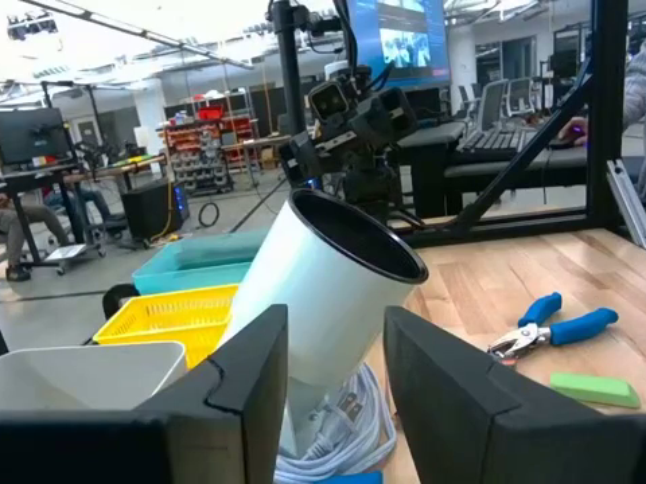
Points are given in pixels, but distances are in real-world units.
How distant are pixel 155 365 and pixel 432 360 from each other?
0.40 meters

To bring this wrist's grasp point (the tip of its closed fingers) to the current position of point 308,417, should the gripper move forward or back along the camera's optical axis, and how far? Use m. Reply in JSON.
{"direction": "forward", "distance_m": 0.234}

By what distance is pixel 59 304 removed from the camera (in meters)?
2.83

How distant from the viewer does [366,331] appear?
0.30 metres

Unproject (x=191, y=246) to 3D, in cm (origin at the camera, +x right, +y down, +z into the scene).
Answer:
(-30.4, 1.1, 99.2)

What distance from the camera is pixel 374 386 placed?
1.252ft

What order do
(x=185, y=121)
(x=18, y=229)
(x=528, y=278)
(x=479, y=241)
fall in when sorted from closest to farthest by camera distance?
(x=528, y=278)
(x=479, y=241)
(x=18, y=229)
(x=185, y=121)

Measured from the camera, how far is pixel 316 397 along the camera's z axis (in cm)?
33.7

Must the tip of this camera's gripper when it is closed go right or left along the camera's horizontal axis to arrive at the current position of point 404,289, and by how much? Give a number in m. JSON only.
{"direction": "right", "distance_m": 0.050}

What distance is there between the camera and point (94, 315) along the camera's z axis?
2593 millimetres

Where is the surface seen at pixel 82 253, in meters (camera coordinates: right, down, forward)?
(-2.217, 0.105, 3.872)

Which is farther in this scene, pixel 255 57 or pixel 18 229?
pixel 255 57

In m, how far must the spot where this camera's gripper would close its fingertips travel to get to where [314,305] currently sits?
0.18

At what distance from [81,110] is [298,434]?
18.504 feet

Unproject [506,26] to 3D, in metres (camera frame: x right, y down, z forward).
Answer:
(1.531, -1.808, 3.742)

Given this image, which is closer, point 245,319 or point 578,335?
point 245,319

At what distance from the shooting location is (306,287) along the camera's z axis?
0.944ft

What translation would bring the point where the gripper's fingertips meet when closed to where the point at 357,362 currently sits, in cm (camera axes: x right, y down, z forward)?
(2.2, 7.0, 22.0)

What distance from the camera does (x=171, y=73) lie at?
16.553 ft

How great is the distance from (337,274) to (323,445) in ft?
0.51

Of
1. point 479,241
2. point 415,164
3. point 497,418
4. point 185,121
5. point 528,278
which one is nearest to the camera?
point 497,418

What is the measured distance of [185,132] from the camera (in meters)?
4.88

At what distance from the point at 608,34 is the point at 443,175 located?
64.2 cm

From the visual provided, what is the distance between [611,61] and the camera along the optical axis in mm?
686

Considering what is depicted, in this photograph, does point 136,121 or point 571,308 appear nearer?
point 571,308

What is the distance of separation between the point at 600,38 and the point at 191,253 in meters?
0.84

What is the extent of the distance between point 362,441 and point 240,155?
499.6cm
